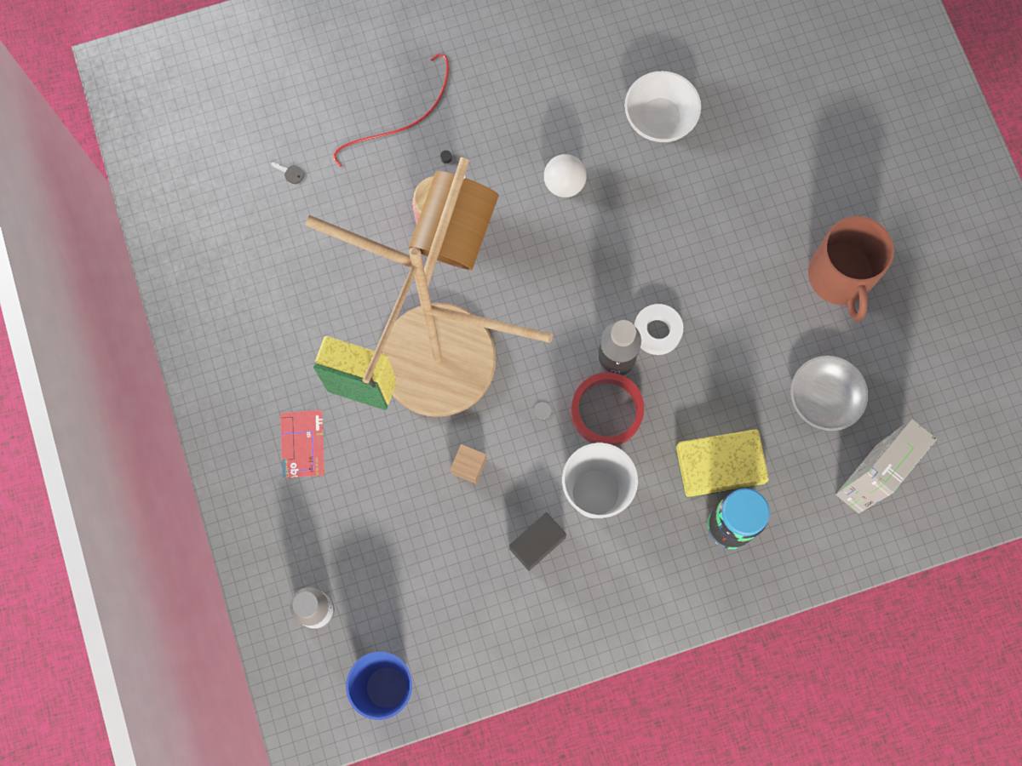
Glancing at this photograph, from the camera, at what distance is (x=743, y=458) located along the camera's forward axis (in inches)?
67.93

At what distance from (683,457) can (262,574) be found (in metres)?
0.553

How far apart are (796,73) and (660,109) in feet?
0.652

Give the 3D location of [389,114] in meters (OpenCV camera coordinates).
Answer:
(-0.167, -0.370, 1.874)

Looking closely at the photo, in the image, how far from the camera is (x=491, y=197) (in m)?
1.532

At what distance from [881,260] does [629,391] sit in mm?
369

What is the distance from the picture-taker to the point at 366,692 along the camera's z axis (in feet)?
5.507

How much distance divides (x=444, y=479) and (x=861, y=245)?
0.633 m

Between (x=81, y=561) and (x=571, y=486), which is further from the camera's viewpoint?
(x=571, y=486)

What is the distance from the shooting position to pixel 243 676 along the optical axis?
213.6 centimetres

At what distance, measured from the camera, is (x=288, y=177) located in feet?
6.064

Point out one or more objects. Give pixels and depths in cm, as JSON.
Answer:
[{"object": "cup", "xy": [379, 685], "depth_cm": 168.6}, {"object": "key", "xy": [291, 173], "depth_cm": 185.0}]

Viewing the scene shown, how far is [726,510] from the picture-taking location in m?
1.613

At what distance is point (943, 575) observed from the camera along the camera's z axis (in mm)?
2376

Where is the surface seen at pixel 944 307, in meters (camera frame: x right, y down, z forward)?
(0.575, -0.100, 1.805)

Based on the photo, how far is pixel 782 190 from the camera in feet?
6.054

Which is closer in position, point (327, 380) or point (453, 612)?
point (327, 380)
